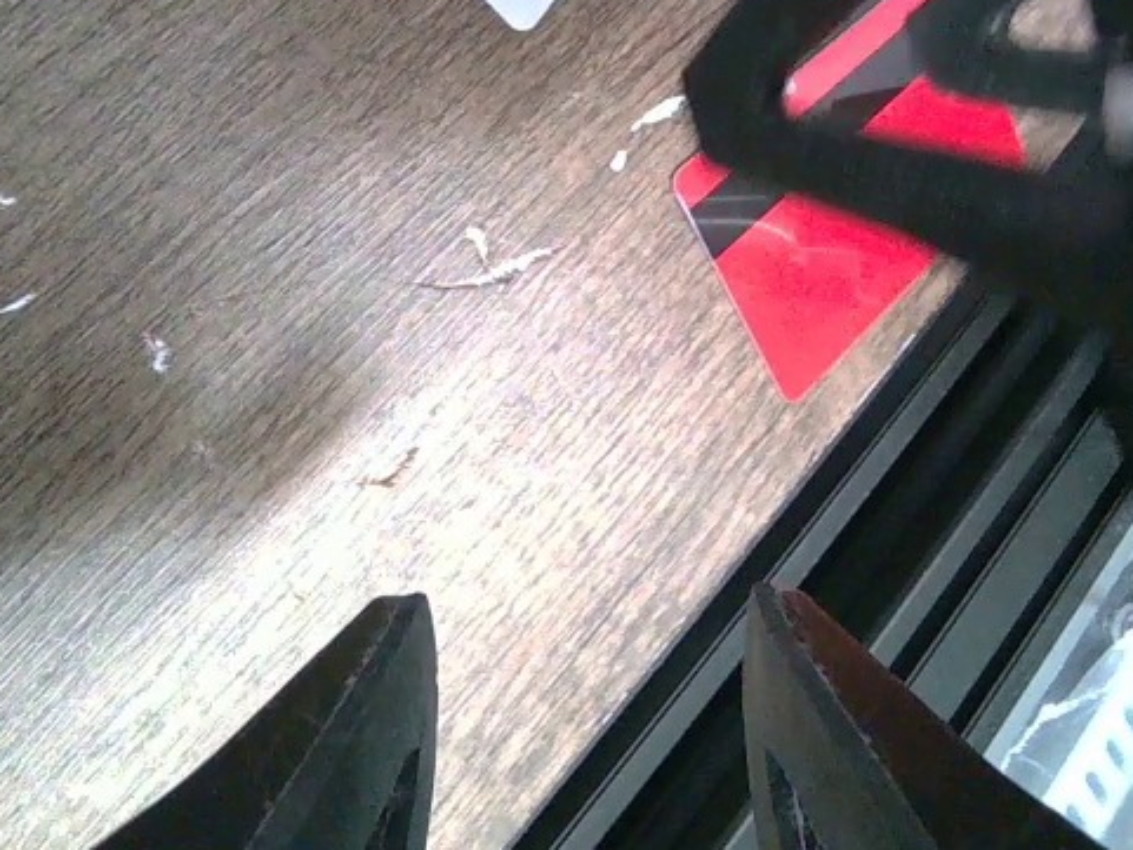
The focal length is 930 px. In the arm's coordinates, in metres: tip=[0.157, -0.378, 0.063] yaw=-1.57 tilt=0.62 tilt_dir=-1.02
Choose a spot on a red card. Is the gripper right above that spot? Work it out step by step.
Red card: pixel (809, 274)
Going straight down, the gripper lands at: (403, 499)
Offset right in the picture ≈ 0.083 m
Offset up in the picture ≈ 0.031 m
Picture right, in the arm's axes = (cos(yaw), sin(yaw)) = (cos(-1.57), sin(-1.57)) = (0.001, -1.000)
Picture up, in the arm's axes = (-sin(yaw), cos(yaw)) = (1.000, 0.001)
Move = offset right × picture right + offset up × picture up = 0.083 × (0.001, -1.000) + 0.031 × (1.000, 0.001) = (0.031, -0.083) m
Goal = tip + move = (0.157, -0.378) + (0.031, -0.083) = (0.188, -0.461) m
Length of the move = √(0.031² + (-0.083)²) = 0.089 m
Lined up (within 0.02 m)? 0.089 ≥ 0.02, so no
